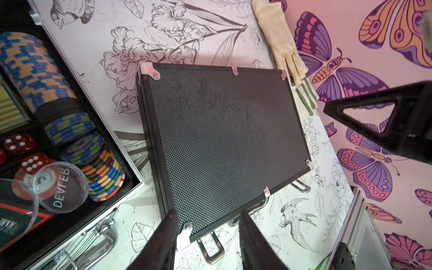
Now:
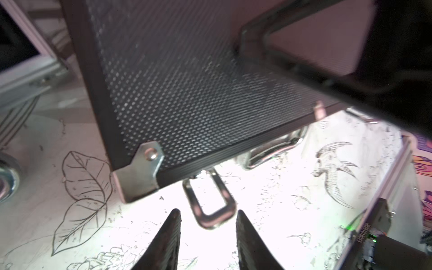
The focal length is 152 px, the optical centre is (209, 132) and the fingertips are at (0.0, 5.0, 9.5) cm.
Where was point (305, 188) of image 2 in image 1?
[275, 237]
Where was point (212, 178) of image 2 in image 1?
[211, 235]
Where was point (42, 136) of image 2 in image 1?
[124, 215]
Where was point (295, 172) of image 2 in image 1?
[266, 225]
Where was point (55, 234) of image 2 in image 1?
out of view
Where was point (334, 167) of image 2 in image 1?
[296, 218]
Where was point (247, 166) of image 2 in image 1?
[231, 224]
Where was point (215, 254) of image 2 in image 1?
out of view
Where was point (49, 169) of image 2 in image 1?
[125, 234]
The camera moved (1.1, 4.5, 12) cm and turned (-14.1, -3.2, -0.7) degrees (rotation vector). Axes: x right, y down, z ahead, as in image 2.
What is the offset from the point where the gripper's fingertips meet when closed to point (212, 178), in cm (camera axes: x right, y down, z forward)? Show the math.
In image 1: (211, 235)
Lens distortion: small, but non-square pixels can throw off triangulation
Estimated depth ≈ 10.6 cm
Right of the camera ≈ 0.3 cm
Down from the camera ≈ 3.0 cm
From the fingertips = (right, down, depth) - fingertips = (0.3, 3.0, 10.6) - (0.0, 5.0, 9.5) = (0.3, -2.0, 1.1) cm
Would closing now pinch that exact spot? no
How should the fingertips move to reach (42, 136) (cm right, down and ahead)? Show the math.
In image 1: (124, 215)
Lens distortion: small
Without the rotation = (124, 215) rotated by (14.1, 3.2, 0.7) degrees = (141, 169)
Disparity in x = 141 - 42 = 99 px
Pixels from centre = 141 - 209 = -68 px
Depth = (focal length × move right - pixels from centre × move ahead) / disparity = (152 × 1.1 - (-68) × 12) / 99 = (167.2 - (-816)) / 99 = 983.2 / 99 = 9.9 cm
Right of the camera = (x - centre x) × depth / focal length = (42 - 209) × 9.9 / 152 = -10.9 cm
Down from the camera = (y - centre y) × depth / focal length = (136 - 132) × 9.9 / 152 = 0.3 cm
From the fingertips = (right, down, depth) - fingertips = (-10.9, 0.3, 9.9) - (0.0, 5.0, 9.5) = (-10.9, -4.7, 0.4) cm
Would closing now pinch that exact spot? no
